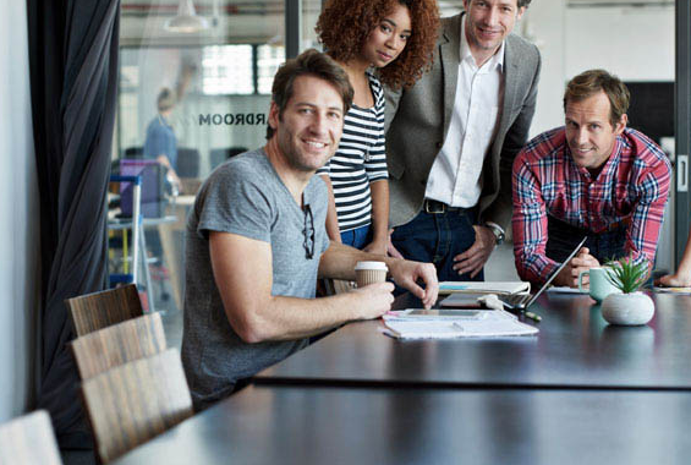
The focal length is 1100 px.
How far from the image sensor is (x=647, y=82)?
4.93m

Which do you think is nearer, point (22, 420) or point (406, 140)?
point (22, 420)

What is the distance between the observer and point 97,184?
14.5 ft

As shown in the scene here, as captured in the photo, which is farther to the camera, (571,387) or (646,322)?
(646,322)

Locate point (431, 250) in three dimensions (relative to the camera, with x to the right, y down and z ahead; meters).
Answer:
(0.29, 0.06, 3.66)

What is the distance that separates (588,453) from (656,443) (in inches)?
4.3

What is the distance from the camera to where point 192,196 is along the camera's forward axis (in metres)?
5.03

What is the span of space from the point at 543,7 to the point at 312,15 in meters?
9.61

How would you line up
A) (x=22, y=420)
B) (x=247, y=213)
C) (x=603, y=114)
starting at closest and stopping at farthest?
(x=22, y=420)
(x=247, y=213)
(x=603, y=114)

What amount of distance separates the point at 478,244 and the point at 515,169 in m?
0.44

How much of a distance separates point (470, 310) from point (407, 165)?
1276mm

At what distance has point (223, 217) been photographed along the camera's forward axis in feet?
7.56

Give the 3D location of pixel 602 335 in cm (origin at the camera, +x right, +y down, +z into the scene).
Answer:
(52, 21, 223)

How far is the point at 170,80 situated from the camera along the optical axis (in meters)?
5.00

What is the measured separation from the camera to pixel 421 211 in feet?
12.1

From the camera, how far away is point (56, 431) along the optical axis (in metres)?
4.44

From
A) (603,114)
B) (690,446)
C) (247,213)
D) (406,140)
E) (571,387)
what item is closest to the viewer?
(690,446)

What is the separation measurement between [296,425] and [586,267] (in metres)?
1.85

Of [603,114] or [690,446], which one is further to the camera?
[603,114]

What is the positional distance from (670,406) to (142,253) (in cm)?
367

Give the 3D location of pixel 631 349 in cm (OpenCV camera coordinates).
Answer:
(53, 22, 205)

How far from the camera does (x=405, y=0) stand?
10.8ft

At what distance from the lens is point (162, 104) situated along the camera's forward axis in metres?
5.00
